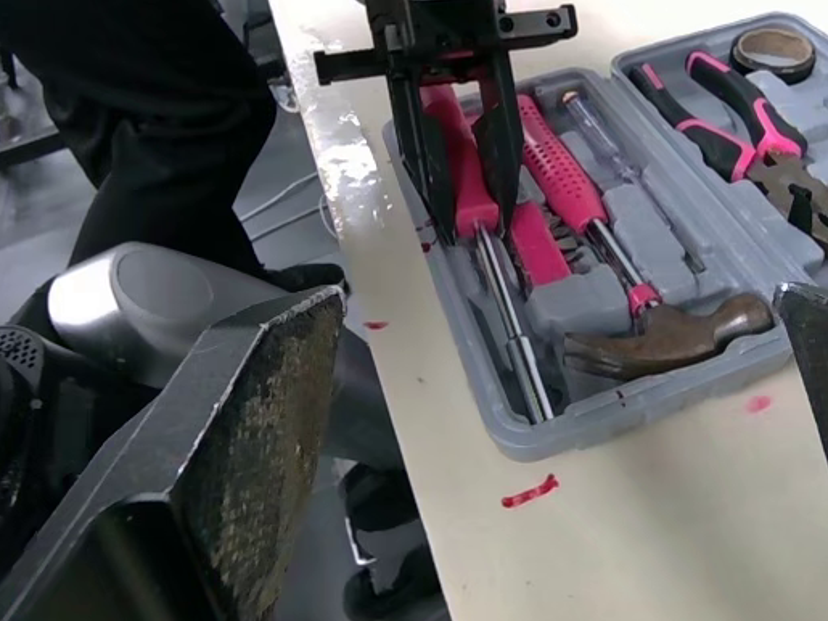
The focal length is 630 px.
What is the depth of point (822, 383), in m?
0.090
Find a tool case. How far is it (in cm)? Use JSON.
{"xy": [705, 238], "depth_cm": 25.5}
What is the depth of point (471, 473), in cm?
21.7
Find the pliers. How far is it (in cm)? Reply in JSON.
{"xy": [769, 161], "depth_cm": 28.6}
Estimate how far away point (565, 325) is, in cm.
23.8
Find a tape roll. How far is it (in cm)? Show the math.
Position in the image: (780, 50)
Edges: (732, 44), (813, 62)
Apparent size = √((813 - 732)² + (62 - 44)²) = 83 px
True size ≈ 4.3 cm
Distance = focal length · true size / apparent size = 630 · 4.3 / 83 = 32.6 cm
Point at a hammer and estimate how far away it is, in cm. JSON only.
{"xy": [672, 338], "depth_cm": 22.4}
